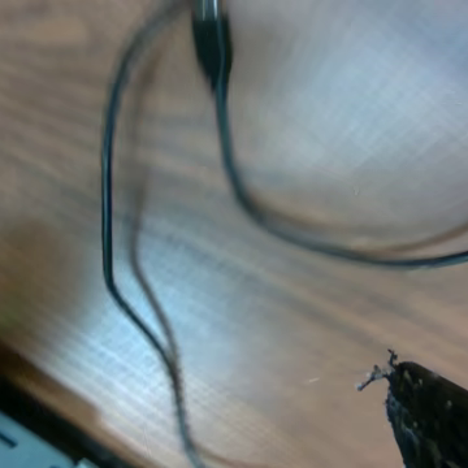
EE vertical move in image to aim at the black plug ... Up
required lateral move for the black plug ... Right
